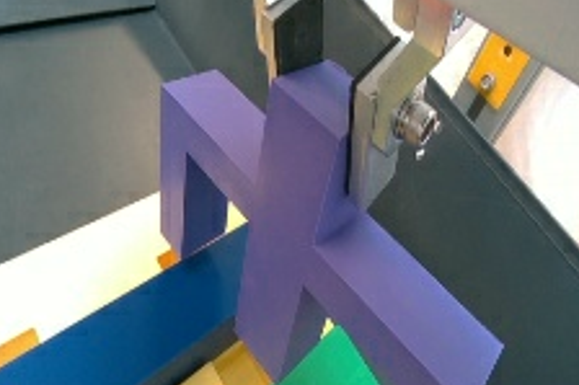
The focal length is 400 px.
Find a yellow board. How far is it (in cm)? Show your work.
Location: (497, 60)
Edge pixels: (477, 60), (516, 84)
Apparent size = sqrt((516 - 477)^2 + (84 - 60)^2) = 46 px
Physical size: about 3.2 cm
Distance = focal length * physical size / apparent size = 400 * 3.2 / 46 = 27.8 cm
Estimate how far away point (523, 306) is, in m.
0.27
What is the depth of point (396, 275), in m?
0.14
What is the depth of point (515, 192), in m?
0.26
